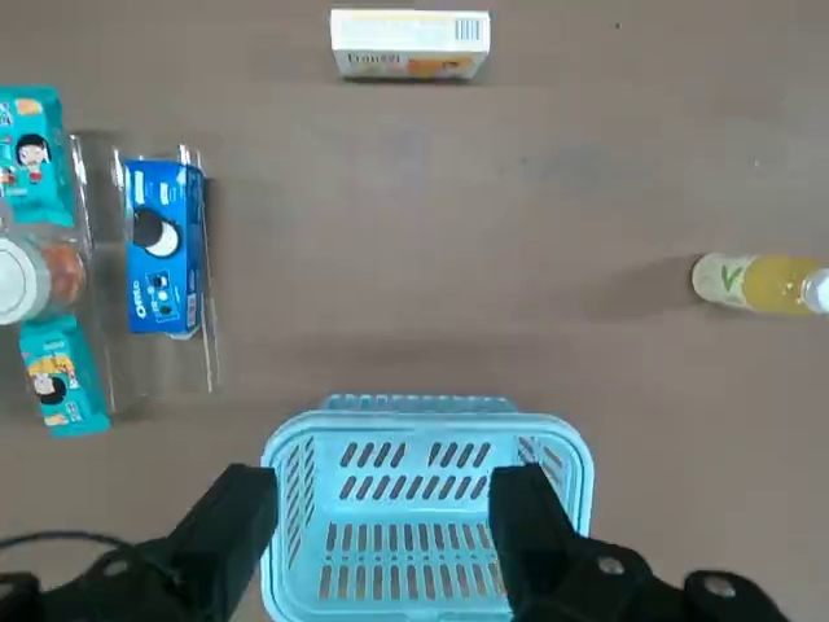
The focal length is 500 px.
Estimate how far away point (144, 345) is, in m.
0.610
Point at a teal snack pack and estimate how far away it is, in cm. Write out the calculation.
Pixel: (35, 180)
Edges: (36, 87), (36, 222)
Size in pixels = 222 − 87 = 135 px
Real size ≈ 12.1 cm
Distance from the camera = focal length × real size ÷ size in pixels = 500 × 12.1 ÷ 135 = 44.8 cm
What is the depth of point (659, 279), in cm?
64.6
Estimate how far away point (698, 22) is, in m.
0.597
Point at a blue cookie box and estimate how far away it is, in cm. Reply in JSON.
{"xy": [162, 284], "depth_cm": 51.8}
